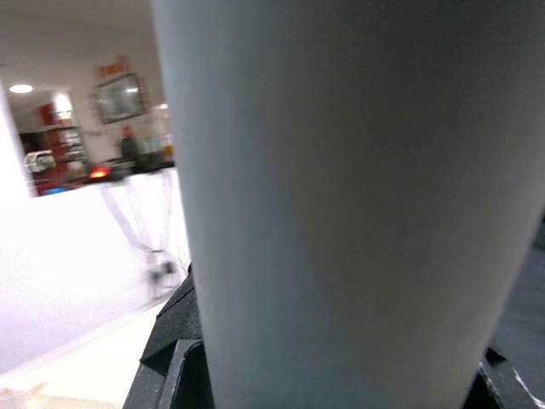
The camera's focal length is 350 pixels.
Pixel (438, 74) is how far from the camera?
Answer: ~4.2 centimeters
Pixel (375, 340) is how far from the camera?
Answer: ~5.3 centimeters
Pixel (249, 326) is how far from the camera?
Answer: ~5.7 centimeters
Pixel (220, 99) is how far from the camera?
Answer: ~4.7 centimeters
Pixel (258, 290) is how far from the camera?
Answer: ~5.3 centimeters
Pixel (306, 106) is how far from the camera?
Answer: ~4.3 centimeters
